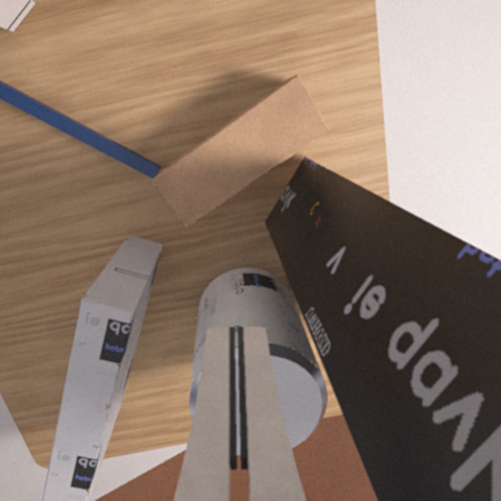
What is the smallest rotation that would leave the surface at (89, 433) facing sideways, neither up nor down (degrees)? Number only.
90
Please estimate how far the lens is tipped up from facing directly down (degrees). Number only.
20
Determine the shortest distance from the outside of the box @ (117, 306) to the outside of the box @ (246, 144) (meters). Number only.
0.032
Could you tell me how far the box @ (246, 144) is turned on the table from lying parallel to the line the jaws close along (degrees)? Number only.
33
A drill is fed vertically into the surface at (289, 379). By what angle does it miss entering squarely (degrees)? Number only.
0
